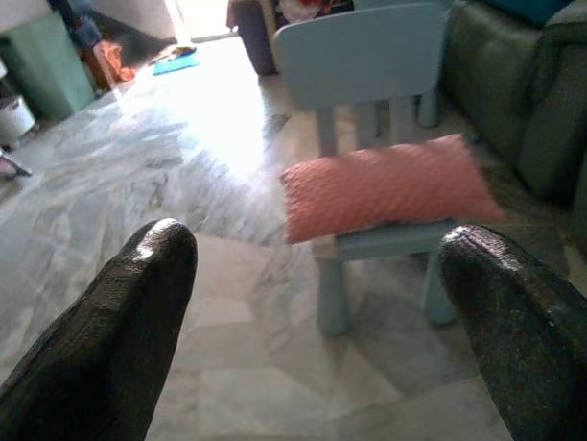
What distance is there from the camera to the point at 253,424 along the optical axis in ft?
2.733

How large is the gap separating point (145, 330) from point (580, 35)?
1.106 metres

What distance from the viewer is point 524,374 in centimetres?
7.1

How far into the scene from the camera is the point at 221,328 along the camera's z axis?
3.350ft

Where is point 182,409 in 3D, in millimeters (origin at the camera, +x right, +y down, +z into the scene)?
(-247, 422, 876)

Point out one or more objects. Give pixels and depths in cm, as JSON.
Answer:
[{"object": "pillow", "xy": [387, 186], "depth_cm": 78.4}]

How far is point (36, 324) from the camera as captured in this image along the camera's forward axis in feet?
3.867

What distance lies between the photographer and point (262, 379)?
89.8 centimetres

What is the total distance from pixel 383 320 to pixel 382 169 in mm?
384

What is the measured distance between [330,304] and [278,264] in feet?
1.003

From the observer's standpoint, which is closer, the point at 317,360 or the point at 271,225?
the point at 317,360

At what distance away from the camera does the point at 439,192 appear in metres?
0.770

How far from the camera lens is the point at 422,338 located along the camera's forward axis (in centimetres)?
91.8

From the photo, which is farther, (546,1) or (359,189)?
(546,1)

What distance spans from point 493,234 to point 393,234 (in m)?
0.727

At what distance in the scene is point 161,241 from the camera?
88mm

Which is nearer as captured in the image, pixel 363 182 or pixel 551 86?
pixel 363 182

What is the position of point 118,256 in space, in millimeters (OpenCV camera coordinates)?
(-36, 7, 81)
